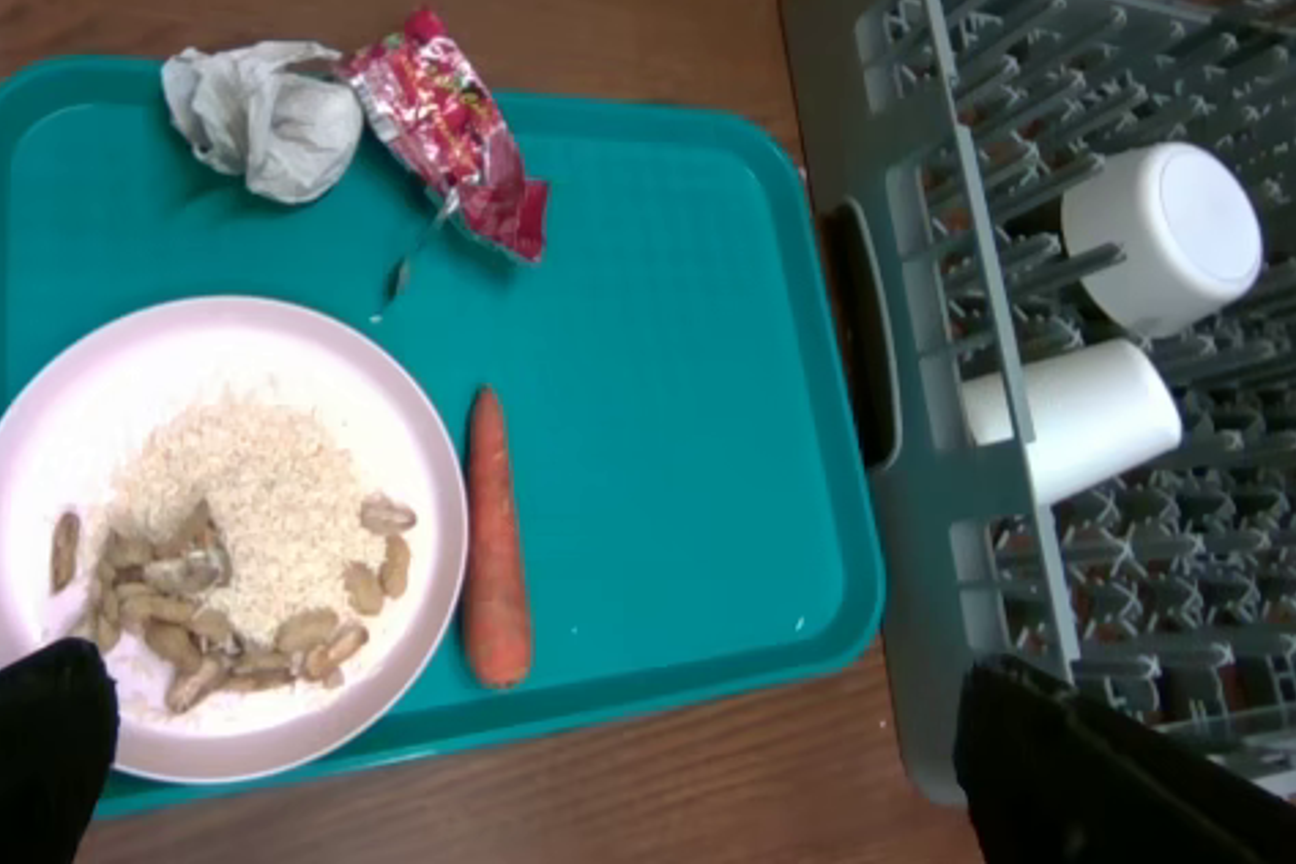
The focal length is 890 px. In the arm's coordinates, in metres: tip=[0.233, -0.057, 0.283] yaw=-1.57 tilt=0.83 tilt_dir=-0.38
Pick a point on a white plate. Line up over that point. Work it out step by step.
White plate: pixel (192, 345)
Where the gripper would land: (265, 655)
Gap right in the picture ~ -0.040 m
Gap up in the picture ~ 0.121 m
Picture right, in the arm's axes = (cos(yaw), sin(yaw)) = (cos(-1.57), sin(-1.57)) = (0.001, -1.000)
Picture up, in the arm's axes = (-sin(yaw), cos(yaw)) = (1.000, 0.001)
Move = gap right * picture right + gap up * picture up = -0.040 * (0.001, -1.000) + 0.121 * (1.000, 0.001) = (0.121, 0.040) m
New position = tip + move = (0.233, -0.057) + (0.121, 0.040) = (0.354, -0.017) m
Distance to move = sqrt(0.121**2 + 0.040**2) = 0.127 m
Lined up before moving (within 0.02 m)? 0.127 >= 0.02, so no
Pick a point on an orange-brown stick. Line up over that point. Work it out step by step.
Orange-brown stick: pixel (496, 602)
Where the gripper would land: (265, 655)
Gap right in the picture ~ 0.090 m
Gap up in the picture ~ 0.021 m
Picture right, in the arm's axes = (cos(yaw), sin(yaw)) = (cos(-1.57), sin(-1.57)) = (0.001, -1.000)
Picture up, in the arm's axes = (-sin(yaw), cos(yaw)) = (1.000, 0.001)
Move = gap right * picture right + gap up * picture up = 0.090 * (0.001, -1.000) + 0.021 * (1.000, 0.001) = (0.021, -0.090) m
New position = tip + move = (0.233, -0.057) + (0.021, -0.090) = (0.254, -0.147) m
Distance to move = sqrt(0.021**2 + (-0.090)**2) = 0.092 m
Lined up before moving (within 0.02 m)? 0.092 >= 0.02, so no
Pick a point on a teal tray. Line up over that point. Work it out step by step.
Teal tray: pixel (649, 345)
Where the gripper would land: (265, 655)
Gap right in the picture ~ 0.179 m
Gap up in the picture ~ 0.153 m
Picture right, in the arm's axes = (cos(yaw), sin(yaw)) = (cos(-1.57), sin(-1.57)) = (0.001, -1.000)
Picture up, in the arm's axes = (-sin(yaw), cos(yaw)) = (1.000, 0.001)
Move = gap right * picture right + gap up * picture up = 0.179 * (0.001, -1.000) + 0.153 * (1.000, 0.001) = (0.153, -0.179) m
New position = tip + move = (0.233, -0.057) + (0.153, -0.179) = (0.386, -0.236) m
Distance to move = sqrt(0.153**2 + (-0.179)**2) = 0.235 m
Lined up before moving (within 0.02 m)? 0.235 >= 0.02, so no
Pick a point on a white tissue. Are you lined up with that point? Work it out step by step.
White tissue: pixel (266, 121)
Where the gripper would land: (265, 655)
Gap right in the picture ~ -0.023 m
Gap up in the picture ~ 0.206 m
Picture right, in the arm's axes = (cos(yaw), sin(yaw)) = (cos(-1.57), sin(-1.57)) = (0.001, -1.000)
Picture up, in the arm's axes = (-sin(yaw), cos(yaw)) = (1.000, 0.001)
Move = gap right * picture right + gap up * picture up = -0.023 * (0.001, -1.000) + 0.206 * (1.000, 0.001) = (0.206, 0.023) m
New position = tip + move = (0.233, -0.057) + (0.206, 0.023) = (0.439, -0.034) m
Distance to move = sqrt(0.206**2 + 0.023**2) = 0.207 m
Lined up (within 0.02 m)? 0.207 >= 0.02, so no
